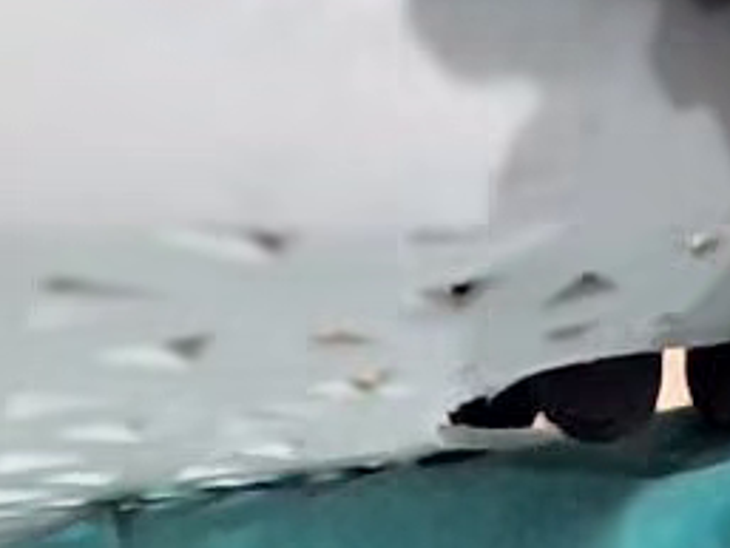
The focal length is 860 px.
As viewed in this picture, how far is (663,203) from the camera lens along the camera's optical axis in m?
0.070

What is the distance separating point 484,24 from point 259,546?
0.085 m

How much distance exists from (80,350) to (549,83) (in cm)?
4.7

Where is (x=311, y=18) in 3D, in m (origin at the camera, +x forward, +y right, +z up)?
(0.058, -0.003, 0.016)

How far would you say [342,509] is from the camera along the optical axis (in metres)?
0.118

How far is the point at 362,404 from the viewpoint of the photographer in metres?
0.101

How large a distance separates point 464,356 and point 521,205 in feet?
0.101

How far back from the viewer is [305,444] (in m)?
0.106

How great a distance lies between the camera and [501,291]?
0.080m

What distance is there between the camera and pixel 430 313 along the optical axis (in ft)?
0.271

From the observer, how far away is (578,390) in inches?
3.93

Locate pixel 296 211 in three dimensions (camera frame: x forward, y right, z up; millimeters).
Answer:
(65, -4, 4)

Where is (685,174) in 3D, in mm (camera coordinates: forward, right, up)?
(67, 26, 8)

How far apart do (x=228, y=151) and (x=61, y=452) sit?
0.060 metres

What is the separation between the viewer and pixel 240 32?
0.058 meters

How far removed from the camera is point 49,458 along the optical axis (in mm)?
109
